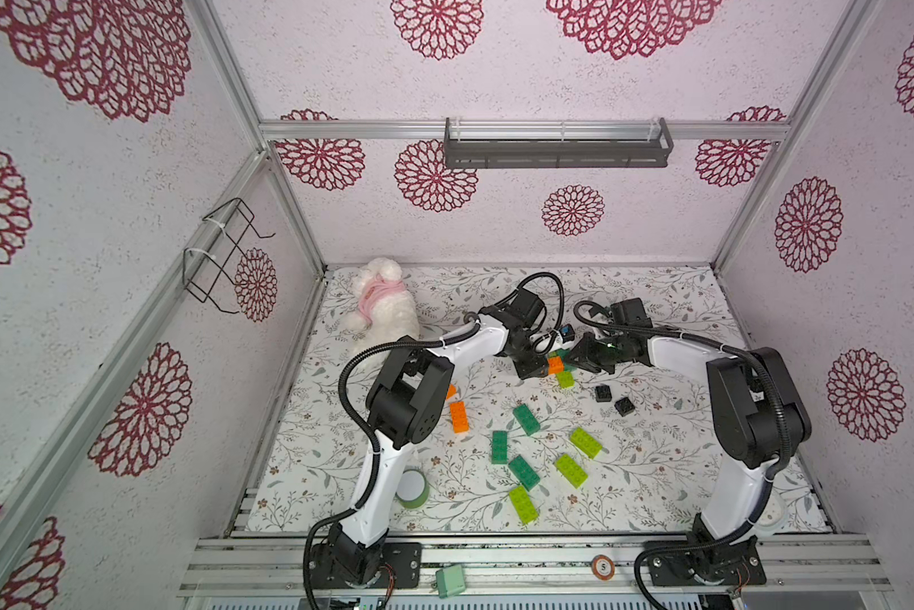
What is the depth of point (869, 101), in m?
0.77
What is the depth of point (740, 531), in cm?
62.5
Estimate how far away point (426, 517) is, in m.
0.81
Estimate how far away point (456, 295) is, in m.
1.17
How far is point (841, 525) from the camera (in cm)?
84.4
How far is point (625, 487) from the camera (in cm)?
84.5
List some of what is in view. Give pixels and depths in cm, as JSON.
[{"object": "lime lego brick", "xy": [523, 505], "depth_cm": 80.8}, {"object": "orange lego brick", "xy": [461, 424], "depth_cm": 91.6}, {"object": "black small lego", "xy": [625, 407], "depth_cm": 94.1}, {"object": "green connector block", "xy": [452, 575], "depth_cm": 73.2}, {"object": "lime lego brick", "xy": [573, 471], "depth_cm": 84.9}, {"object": "black wire basket", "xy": [199, 271], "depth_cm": 73.6}]
